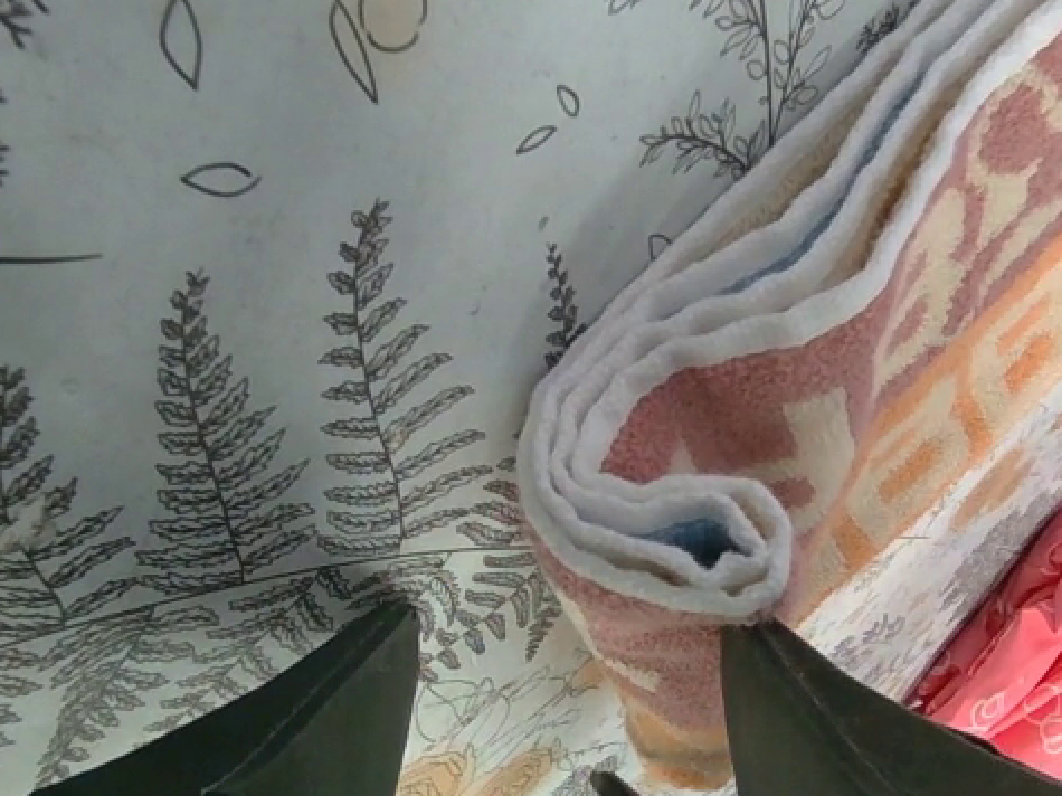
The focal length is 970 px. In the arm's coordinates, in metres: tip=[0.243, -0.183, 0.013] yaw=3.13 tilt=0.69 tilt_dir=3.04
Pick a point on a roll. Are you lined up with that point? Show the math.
Roll: pixel (667, 501)
Spot straight below the gripper: (555, 609)
Gap right in the picture ≈ 0.015 m
Gap up in the picture ≈ 0.023 m
Picture right, in the arm's axes = (cos(yaw), sin(yaw)) = (cos(3.13), sin(3.13)) = (-1.000, 0.012)
Picture up, in the arm's axes = (-sin(yaw), cos(yaw)) = (-0.012, -1.000)
Move = gap right × picture right + gap up × picture up = 0.015 × (-1.000, 0.012) + 0.023 × (-0.012, -1.000) = (-0.015, -0.023) m
New position = tip + move = (0.243, -0.183) + (-0.015, -0.023) = (0.228, -0.206) m
Distance to move = √((-0.015)² + (-0.023)²) = 0.027 m
Lined up (within 0.02 m)? 0.027 ≥ 0.02, so no
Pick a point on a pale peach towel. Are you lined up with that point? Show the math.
Pale peach towel: pixel (969, 280)
Spot straight below the gripper: (555, 609)
Gap right in the picture ≈ 0.098 m
Gap up in the picture ≈ 0.013 m
Picture right, in the arm's axes = (cos(yaw), sin(yaw)) = (cos(3.13), sin(3.13)) = (-1.000, 0.012)
Picture up, in the arm's axes = (-sin(yaw), cos(yaw)) = (-0.012, -1.000)
Move = gap right × picture right + gap up × picture up = 0.098 × (-1.000, 0.012) + 0.013 × (-0.012, -1.000) = (-0.098, -0.012) m
New position = tip + move = (0.243, -0.183) + (-0.098, -0.012) = (0.145, -0.195) m
Distance to move = √((-0.098)² + (-0.012)²) = 0.099 m
Lined up (within 0.02 m)? 0.099 ≥ 0.02, so no
